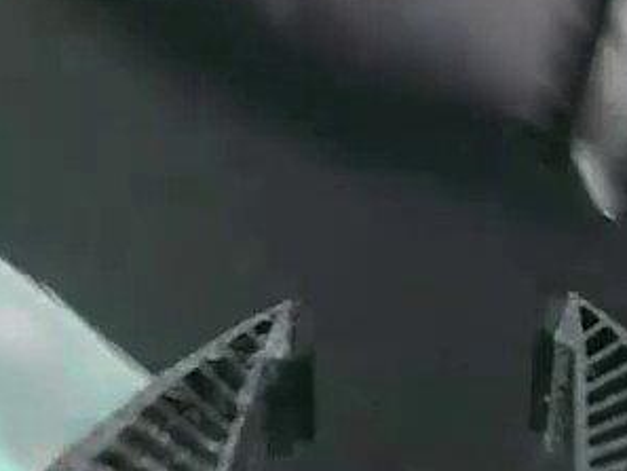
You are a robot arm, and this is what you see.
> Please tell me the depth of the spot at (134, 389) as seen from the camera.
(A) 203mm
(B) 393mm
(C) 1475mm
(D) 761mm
B
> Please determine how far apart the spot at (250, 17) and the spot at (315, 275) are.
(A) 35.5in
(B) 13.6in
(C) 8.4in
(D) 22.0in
C
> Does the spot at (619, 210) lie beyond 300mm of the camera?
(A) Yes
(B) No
A
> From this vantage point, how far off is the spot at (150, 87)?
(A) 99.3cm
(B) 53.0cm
B
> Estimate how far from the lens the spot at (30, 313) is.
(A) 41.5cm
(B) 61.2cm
A
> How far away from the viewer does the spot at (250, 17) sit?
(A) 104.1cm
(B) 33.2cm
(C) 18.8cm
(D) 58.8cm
D
